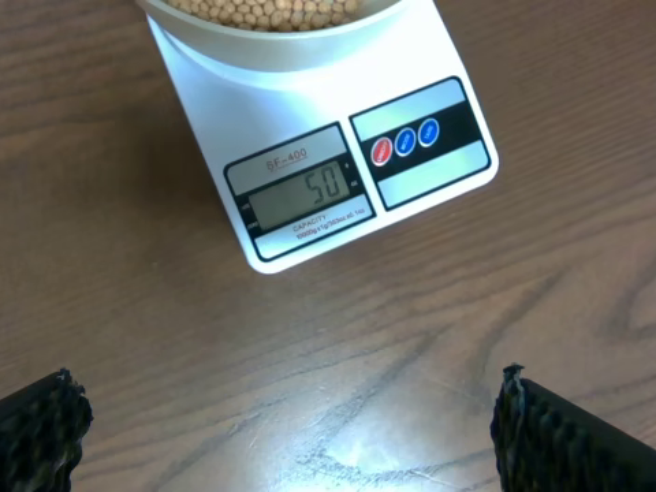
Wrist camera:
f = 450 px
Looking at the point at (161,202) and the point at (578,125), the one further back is the point at (578,125).
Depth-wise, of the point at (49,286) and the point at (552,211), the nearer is the point at (49,286).
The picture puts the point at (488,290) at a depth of 10 inches.
